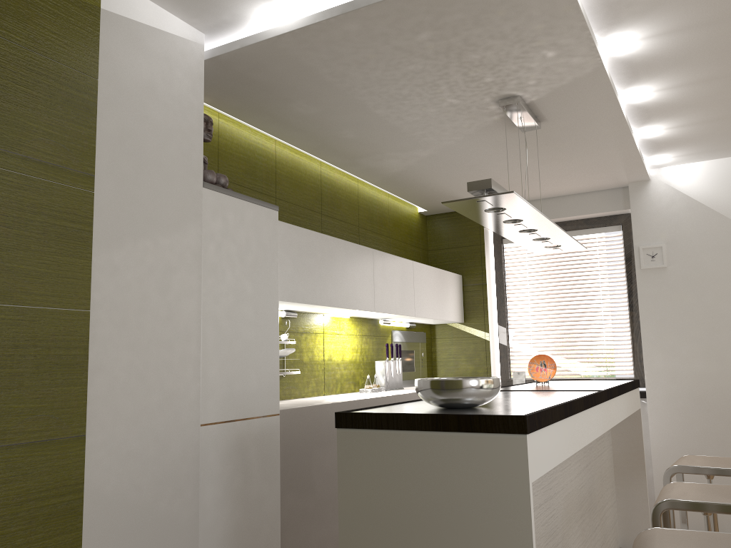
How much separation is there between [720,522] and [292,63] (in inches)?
169

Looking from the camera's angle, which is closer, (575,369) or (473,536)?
(473,536)

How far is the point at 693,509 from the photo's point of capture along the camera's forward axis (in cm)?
243

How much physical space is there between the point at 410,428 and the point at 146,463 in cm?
100

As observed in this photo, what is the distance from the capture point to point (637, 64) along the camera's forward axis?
10.5 ft

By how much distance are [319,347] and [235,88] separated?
5.92 feet

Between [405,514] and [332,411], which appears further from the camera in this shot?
[332,411]

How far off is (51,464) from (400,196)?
3770 mm

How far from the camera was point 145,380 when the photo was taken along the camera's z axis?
2.34 metres

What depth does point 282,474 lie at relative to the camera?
9.86 feet

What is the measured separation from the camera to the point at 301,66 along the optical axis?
2930 millimetres

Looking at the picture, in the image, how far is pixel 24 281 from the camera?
6.42 ft

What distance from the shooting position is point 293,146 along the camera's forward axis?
414 cm

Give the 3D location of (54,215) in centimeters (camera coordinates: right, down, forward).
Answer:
(-102, -19, 207)

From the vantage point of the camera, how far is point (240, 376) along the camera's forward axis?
2.80m

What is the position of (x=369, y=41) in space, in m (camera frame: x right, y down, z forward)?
(0.02, -1.00, 2.72)

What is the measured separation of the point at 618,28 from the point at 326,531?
2818 millimetres

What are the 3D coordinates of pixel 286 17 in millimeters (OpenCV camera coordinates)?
(-333, -1085, 2675)

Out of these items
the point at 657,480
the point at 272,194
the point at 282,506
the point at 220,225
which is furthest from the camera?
the point at 657,480

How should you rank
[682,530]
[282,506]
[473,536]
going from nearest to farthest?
[473,536] → [682,530] → [282,506]

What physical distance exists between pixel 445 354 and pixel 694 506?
340 centimetres

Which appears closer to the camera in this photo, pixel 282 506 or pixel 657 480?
pixel 282 506

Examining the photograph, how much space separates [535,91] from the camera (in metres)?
3.28
